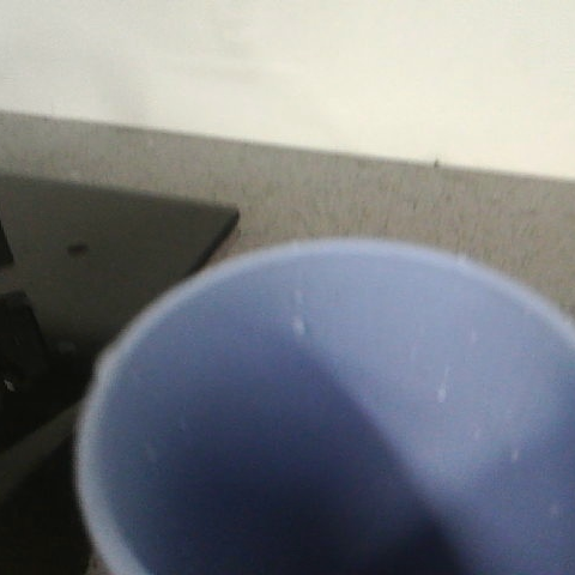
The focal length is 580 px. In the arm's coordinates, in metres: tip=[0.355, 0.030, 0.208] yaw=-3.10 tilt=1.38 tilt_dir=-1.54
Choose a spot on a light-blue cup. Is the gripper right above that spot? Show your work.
Light-blue cup: at (332, 406)
Spot straight below the gripper: (347, 567)
Gap right in the image ≈ -0.003 m
Gap up in the image ≈ 0.012 m
Image right, in the arm's axes = (cos(yaw), sin(yaw)) = (cos(-3.10), sin(-3.10)) = (-0.999, -0.042)
Image up, in the arm's axes = (-sin(yaw), cos(yaw)) = (0.042, -0.999)
Move = gap right × image right + gap up × image up = -0.003 × (-0.999, -0.042) + 0.012 × (0.042, -0.999) = (0.004, -0.012) m
Goal = tip + move = (0.355, 0.030) + (0.004, -0.012) = (0.359, 0.018) m
Length of the move = √(0.004² + (-0.012)²) = 0.013 m
Lined up (within 0.02 m)? 0.013 < 0.02, so yes
